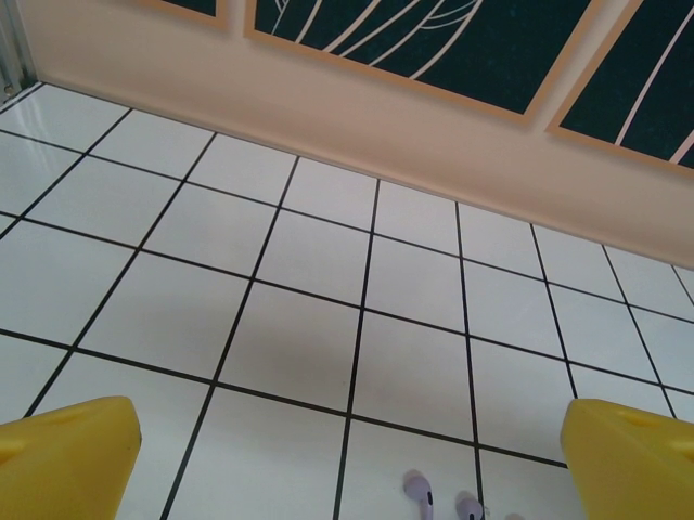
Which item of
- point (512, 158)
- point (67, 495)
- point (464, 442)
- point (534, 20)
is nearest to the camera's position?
point (67, 495)

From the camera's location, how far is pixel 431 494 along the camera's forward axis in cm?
28.1

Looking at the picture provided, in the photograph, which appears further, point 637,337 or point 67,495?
point 637,337

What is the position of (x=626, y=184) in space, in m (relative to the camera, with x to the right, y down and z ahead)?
(0.344, -0.095, 0.519)

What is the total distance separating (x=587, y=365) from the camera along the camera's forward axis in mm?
402

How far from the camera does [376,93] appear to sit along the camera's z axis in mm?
483

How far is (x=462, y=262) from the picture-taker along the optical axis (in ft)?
1.494

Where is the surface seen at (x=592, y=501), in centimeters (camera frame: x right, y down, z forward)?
(4.8, 4.7, 8.3)

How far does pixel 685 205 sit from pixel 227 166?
55.7cm

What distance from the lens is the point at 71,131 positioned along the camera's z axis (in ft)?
1.459

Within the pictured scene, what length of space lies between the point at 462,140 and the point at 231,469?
0.422 m

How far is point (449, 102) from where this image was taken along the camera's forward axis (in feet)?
1.572

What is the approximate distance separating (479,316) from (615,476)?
13.52 inches

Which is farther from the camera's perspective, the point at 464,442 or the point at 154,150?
the point at 154,150

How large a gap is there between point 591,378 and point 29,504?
43.4 centimetres

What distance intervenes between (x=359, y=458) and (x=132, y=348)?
0.179 meters

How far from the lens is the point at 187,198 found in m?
0.420

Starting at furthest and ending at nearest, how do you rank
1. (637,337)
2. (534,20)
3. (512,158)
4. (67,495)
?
(512,158)
(637,337)
(534,20)
(67,495)

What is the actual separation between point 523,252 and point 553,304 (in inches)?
2.91

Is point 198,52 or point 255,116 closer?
point 198,52

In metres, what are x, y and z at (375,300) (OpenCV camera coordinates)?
(0.028, 0.035, 0.392)

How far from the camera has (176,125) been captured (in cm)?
49.4

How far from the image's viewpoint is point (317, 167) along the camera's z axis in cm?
50.5
